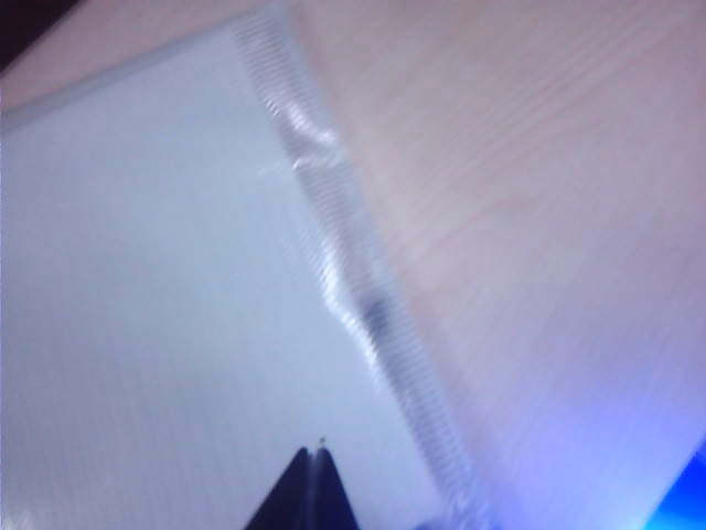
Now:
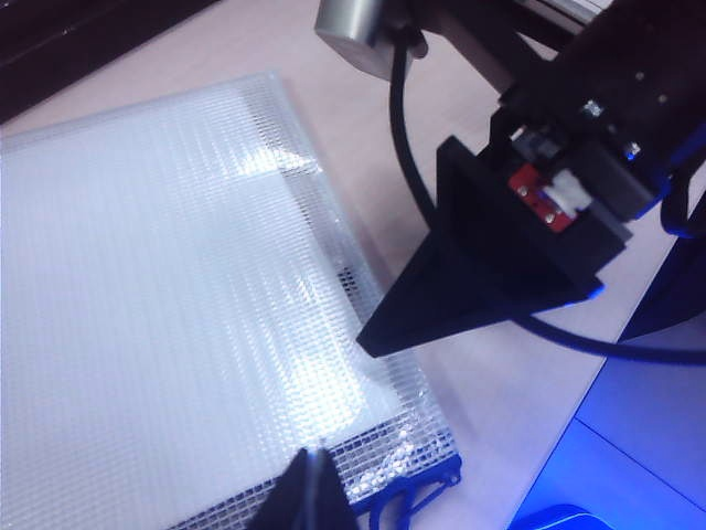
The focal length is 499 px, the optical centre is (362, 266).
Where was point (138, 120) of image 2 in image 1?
[120, 91]
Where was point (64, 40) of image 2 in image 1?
out of view
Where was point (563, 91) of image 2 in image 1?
moved
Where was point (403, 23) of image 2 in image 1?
moved
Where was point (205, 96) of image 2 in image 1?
[197, 48]
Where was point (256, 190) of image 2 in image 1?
[263, 190]
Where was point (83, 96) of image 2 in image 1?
[55, 58]
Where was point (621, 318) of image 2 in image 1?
out of view
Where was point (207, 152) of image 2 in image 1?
[203, 136]
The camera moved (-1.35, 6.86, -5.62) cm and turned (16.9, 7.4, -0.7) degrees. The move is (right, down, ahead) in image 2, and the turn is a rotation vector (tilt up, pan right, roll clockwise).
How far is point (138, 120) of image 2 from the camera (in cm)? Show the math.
Same point in image 1: (120, 91)
Lens distortion: small
With the camera's turn undone = (120, 91) rotated by (-16.9, -7.4, 0.7) degrees = (53, 235)
Parallax in y = 235 - 120 = 115 px
Pixels from centre = 235 - 266 = -31 px
Depth = (focal length · move down - pixels from centre · move ahead) / parallax = (499 · 6.86 - (-31) · (-5.62)) / 115 = (3423.14 - 174.22) / 115 = 3248.92 / 115 = 28.3 cm
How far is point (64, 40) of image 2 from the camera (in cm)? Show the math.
Same point in image 1: out of view, so can't triangulate
Depth by eye ≈ 28.1 cm
